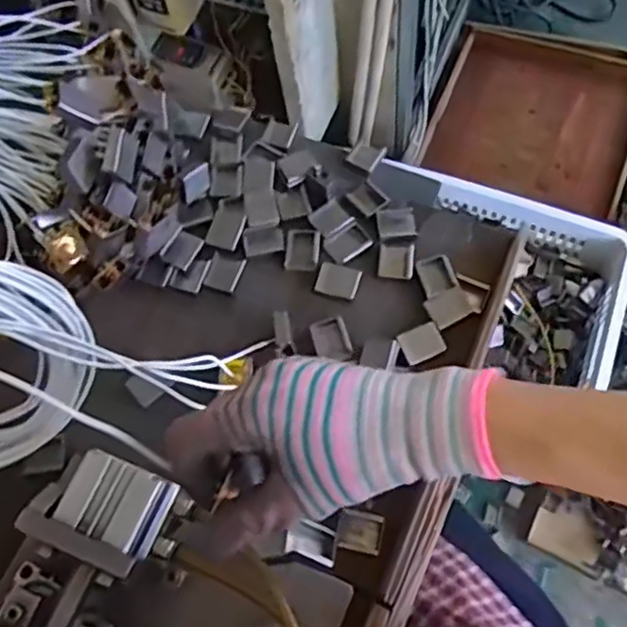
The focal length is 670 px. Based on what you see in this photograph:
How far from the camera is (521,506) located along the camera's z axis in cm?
116.0

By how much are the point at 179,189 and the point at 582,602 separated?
96.1 cm

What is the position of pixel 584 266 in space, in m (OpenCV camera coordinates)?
(0.445, -0.077, 1.086)

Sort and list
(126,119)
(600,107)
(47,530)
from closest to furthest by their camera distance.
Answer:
(47,530)
(126,119)
(600,107)

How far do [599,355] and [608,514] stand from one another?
0.300 meters

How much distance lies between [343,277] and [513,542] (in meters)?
0.814

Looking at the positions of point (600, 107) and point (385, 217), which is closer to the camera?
point (385, 217)

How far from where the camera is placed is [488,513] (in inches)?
46.12

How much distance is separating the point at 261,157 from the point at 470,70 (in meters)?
1.047

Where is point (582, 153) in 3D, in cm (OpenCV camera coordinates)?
(55.2, -32.8, 134.9)

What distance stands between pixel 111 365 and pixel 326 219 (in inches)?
8.86

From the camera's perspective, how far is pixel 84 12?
0.583 meters

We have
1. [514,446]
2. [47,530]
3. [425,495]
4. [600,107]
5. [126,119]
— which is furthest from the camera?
[600,107]

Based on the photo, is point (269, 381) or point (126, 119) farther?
point (126, 119)

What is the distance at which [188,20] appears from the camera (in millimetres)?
1059

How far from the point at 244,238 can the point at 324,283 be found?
0.081 m

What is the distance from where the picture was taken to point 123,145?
0.477 meters

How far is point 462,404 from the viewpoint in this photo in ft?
1.007

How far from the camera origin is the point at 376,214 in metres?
0.560

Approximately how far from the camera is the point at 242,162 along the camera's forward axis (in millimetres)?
591

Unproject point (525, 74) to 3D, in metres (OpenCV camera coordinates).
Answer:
(0.469, -0.530, 1.451)

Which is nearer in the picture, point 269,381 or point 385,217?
point 269,381

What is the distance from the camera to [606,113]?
1.372 meters
